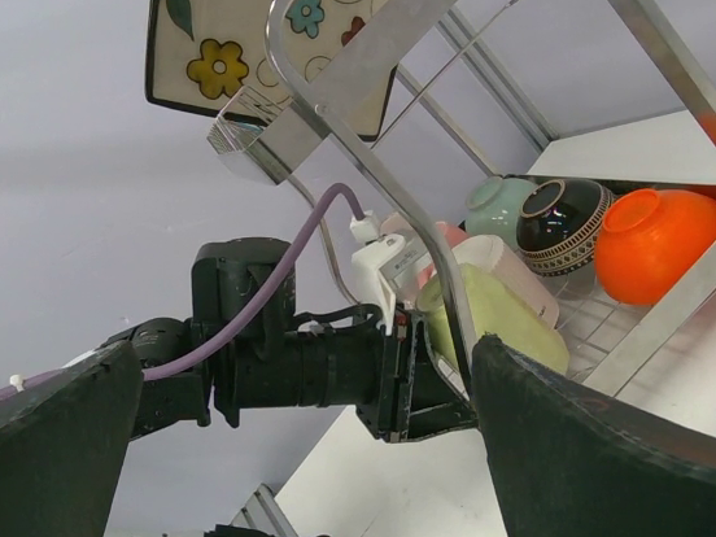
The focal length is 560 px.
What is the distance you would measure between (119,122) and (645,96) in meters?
0.699

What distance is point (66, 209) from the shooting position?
692mm

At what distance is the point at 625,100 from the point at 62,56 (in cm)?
75.5

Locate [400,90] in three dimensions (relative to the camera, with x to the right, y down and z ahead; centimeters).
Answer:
(6.0, -26.7, 85.5)

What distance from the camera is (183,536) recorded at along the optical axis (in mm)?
477

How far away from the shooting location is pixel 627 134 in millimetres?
802

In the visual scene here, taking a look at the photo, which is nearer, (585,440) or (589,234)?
(585,440)

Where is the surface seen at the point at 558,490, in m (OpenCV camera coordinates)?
(0.035, 0.039, 0.100)

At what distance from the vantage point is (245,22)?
1.407ft

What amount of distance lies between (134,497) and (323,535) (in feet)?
0.993

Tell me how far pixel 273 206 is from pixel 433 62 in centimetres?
35.1

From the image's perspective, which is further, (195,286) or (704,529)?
(195,286)

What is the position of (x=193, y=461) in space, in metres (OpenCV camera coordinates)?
(-0.237, 0.277, 0.777)

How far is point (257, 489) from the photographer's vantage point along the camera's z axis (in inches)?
31.87

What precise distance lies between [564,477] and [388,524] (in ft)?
1.729

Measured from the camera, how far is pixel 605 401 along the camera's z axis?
104mm

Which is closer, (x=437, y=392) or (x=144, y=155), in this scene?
(x=437, y=392)

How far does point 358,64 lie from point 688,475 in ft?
1.009

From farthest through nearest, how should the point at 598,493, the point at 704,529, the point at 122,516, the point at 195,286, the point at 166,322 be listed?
the point at 122,516 → the point at 166,322 → the point at 195,286 → the point at 598,493 → the point at 704,529

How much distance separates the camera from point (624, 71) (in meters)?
0.783

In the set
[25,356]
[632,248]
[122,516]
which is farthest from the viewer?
[122,516]

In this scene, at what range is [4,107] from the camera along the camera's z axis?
25.92 inches

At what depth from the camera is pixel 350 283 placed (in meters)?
0.849
